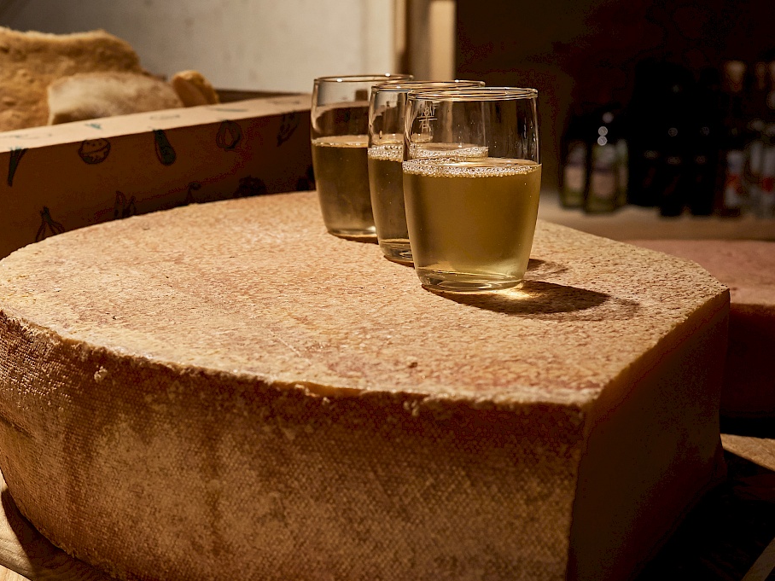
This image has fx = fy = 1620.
[INFO] deeper object, the spot at pixel 515,577 vs the white wine glass at 473,184: white wine glass at 473,184
[INFO] distance between the spot at pixel 238,489 and the spot at pixel 515,577 (millimetres): 106
[INFO] farther target (the spot at pixel 238,489, the spot at pixel 382,185): spot at pixel 382,185
[INFO] the spot at pixel 154,357 depth (from camera) (millimetres): 614
[INFO] real distance the spot at pixel 154,357 to the white wine glass at 473,184 (millimetres): 156
